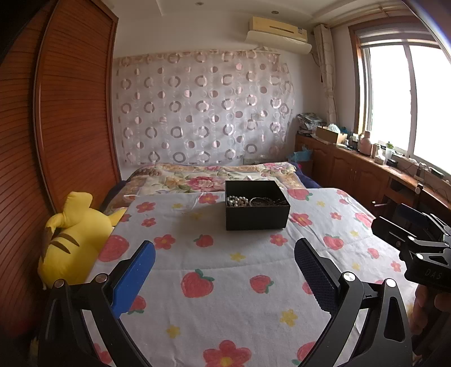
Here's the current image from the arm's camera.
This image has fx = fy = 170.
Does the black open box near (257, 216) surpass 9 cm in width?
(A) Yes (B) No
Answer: A
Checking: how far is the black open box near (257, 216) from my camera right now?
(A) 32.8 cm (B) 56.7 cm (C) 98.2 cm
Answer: A
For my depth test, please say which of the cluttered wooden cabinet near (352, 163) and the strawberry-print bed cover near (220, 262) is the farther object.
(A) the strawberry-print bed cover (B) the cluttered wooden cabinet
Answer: B
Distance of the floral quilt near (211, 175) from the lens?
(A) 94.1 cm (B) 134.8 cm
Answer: B
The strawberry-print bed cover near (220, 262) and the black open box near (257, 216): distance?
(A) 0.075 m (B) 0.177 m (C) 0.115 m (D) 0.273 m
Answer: C
